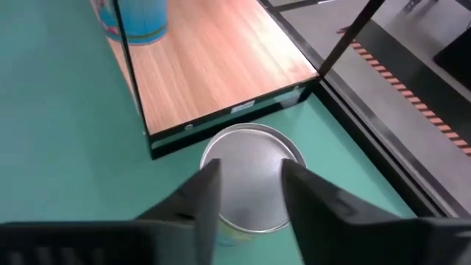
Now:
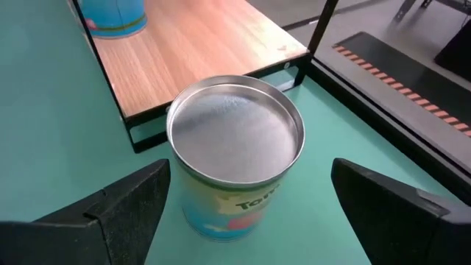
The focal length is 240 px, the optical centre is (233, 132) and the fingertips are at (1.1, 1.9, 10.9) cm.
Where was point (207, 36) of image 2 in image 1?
[224, 49]
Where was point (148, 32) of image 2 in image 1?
[168, 39]
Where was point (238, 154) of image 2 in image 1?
[249, 202]
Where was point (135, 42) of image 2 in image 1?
[157, 50]
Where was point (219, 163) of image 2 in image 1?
[235, 208]
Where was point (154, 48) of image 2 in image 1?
[174, 58]
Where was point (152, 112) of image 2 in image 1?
[172, 130]
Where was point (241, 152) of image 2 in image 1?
[252, 200]
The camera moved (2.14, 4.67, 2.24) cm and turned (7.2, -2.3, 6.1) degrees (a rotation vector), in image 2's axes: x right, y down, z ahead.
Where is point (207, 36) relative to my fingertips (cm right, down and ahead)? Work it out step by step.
In image 1: (224, 49)
Lens distortion: small
With the camera's turn undone = (224, 49) rotated by (-7.2, 2.3, -6.1) degrees = (227, 82)
Parallax in y = 82 - 36 = 46 px
Pixels from centre = 82 - 132 = -50 px
Depth = (focal length × move down - pixels from centre × move ahead) / parallax = (240 × 4.67 - (-50) × 2.24) / 46 = (1120.8 - (-112)) / 46 = 1232.8 / 46 = 26.8 cm
Right of the camera = (x - centre x) × depth / focal length = (207 - 233) × 26.8 / 240 = -2.9 cm
Down from the camera = (y - centre y) × depth / focal length = (36 - 132) × 26.8 / 240 = -10.7 cm
From the fingertips = (right, down, depth) - fingertips = (-2.9, -10.7, 26.8) - (1.1, 1.9, 10.9) = (-4.0, -12.6, 15.9) cm
Between the fingers? no
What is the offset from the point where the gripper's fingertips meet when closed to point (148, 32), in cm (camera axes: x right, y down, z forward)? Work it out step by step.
In image 1: (168, 39)
Lens distortion: small
With the camera's turn undone = (168, 39) rotated by (-7.2, 2.3, -6.1) degrees = (173, 79)
Parallax in y = 79 - 32 = 47 px
Pixels from centre = 79 - 132 = -53 px
Depth = (focal length × move down - pixels from centre × move ahead) / parallax = (240 × 4.67 - (-53) × 2.24) / 47 = (1120.8 - (-118.72)) / 47 = 1239.52 / 47 = 26.4 cm
Right of the camera ≈ -9.5 cm
Down from the camera ≈ -11.1 cm
From the fingertips = (right, down, depth) - fingertips = (-9.5, -11.1, 26.4) - (1.1, 1.9, 10.9) = (-10.6, -13.0, 15.5) cm
Between the fingers? no
